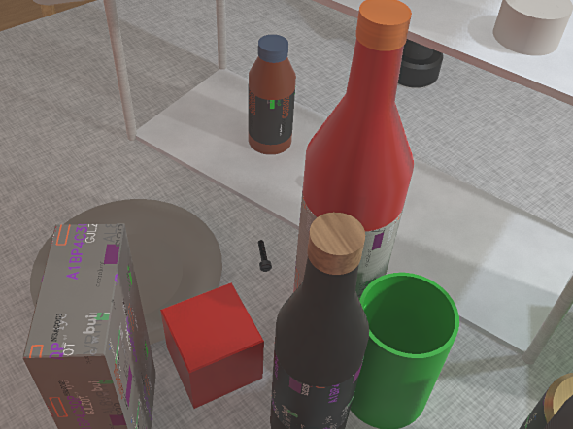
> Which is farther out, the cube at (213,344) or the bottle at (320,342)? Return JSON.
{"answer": "cube"}
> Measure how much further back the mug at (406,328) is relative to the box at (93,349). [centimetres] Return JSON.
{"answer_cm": 18.6}
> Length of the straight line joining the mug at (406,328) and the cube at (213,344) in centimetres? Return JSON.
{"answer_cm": 15.6}
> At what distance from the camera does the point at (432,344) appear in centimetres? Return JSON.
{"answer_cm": 50.9}
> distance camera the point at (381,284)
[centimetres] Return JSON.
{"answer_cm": 48.0}
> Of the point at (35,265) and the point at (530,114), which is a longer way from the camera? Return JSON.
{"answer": "point at (530,114)"}
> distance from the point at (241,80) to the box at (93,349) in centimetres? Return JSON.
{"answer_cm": 51.9}
